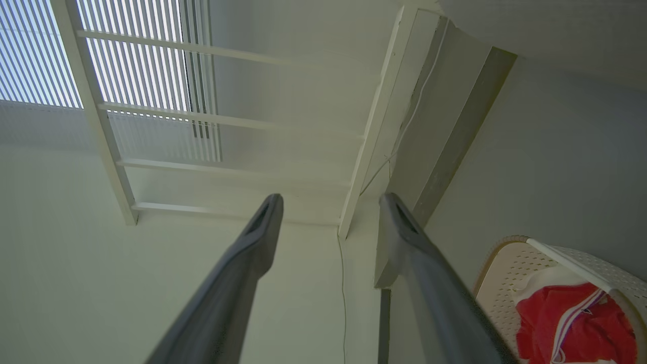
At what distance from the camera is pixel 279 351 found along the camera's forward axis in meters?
0.947

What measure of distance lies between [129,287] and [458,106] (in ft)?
4.133

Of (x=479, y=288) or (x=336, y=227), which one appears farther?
(x=336, y=227)

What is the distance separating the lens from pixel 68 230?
35.82 inches

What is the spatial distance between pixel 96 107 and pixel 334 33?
752mm

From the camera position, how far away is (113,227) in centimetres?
94.0

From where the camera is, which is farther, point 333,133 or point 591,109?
point 333,133

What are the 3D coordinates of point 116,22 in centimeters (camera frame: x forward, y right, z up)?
(62.3, -55.7, 42.4)

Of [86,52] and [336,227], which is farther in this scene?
[336,227]

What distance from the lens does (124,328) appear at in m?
0.862

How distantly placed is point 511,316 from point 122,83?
1.126 meters

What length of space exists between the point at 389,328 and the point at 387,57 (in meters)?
1.041

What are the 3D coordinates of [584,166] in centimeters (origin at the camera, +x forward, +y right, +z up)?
(39.5, 43.6, 2.5)

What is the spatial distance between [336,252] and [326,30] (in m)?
0.836

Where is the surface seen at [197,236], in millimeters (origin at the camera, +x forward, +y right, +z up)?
(980, -506, -224)

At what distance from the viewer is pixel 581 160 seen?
0.400 meters

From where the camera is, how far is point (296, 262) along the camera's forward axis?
1.019 m

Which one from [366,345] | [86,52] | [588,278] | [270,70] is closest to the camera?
[588,278]

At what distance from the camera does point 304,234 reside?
1041mm

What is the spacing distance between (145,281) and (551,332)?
1.171m

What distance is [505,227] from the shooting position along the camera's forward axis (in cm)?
54.2

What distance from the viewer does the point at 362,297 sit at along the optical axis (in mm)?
1043

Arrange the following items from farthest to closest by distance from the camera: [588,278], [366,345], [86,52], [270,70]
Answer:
[366,345], [270,70], [86,52], [588,278]
